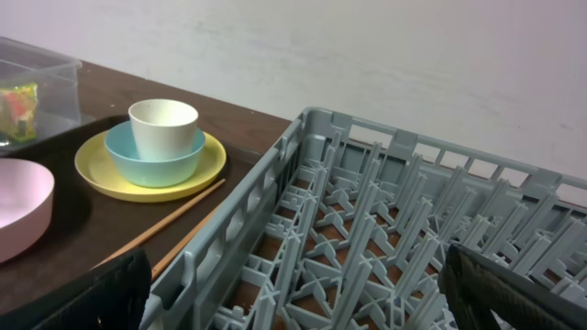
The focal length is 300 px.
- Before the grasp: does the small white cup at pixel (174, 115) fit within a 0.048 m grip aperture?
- No
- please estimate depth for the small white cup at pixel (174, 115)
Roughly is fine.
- About 0.37 m
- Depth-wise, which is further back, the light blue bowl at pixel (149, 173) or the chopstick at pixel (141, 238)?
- The light blue bowl
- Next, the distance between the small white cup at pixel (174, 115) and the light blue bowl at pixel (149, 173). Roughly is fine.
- About 0.08 m
